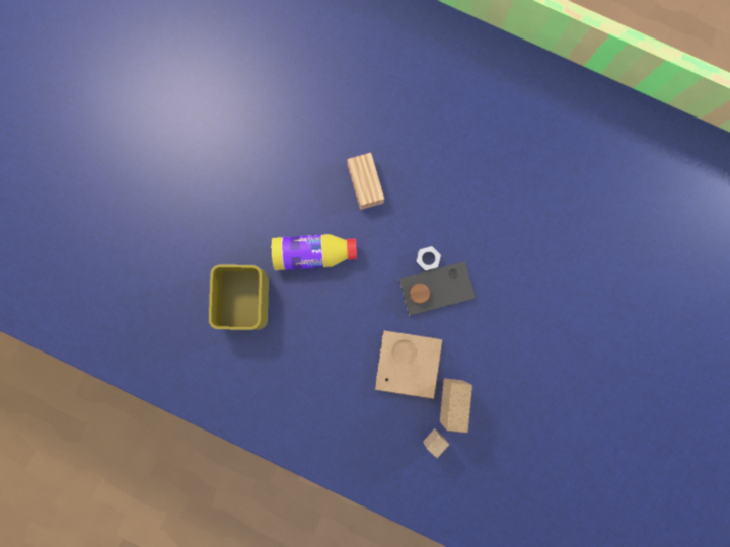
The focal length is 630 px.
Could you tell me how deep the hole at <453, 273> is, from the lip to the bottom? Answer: 0.4 centimeters
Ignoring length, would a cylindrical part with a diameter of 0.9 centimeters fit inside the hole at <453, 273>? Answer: Yep
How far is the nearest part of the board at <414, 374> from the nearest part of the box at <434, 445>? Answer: 4.4 centimeters
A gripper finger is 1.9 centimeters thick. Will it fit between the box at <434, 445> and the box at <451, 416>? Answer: Nope
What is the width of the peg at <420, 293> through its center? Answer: 2.8 centimeters
